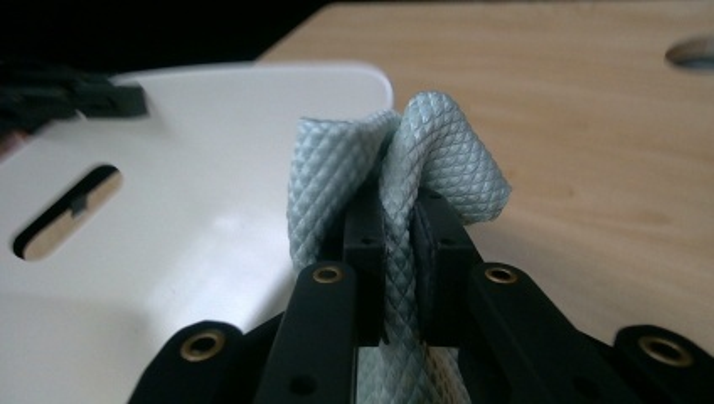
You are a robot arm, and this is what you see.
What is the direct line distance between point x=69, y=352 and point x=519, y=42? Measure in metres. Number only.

0.474

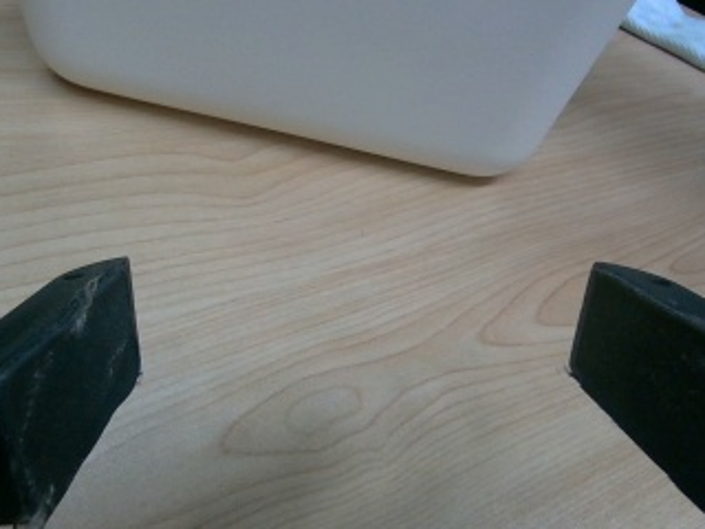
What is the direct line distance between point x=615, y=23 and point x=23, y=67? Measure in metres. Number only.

0.264

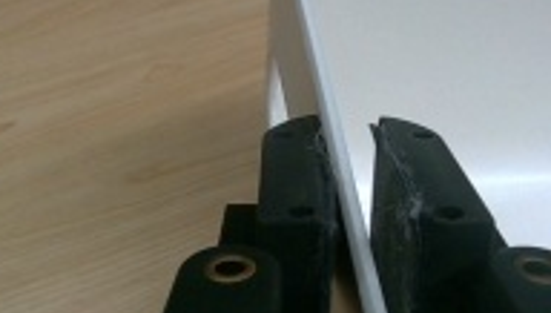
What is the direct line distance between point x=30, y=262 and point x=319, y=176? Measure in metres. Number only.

0.182

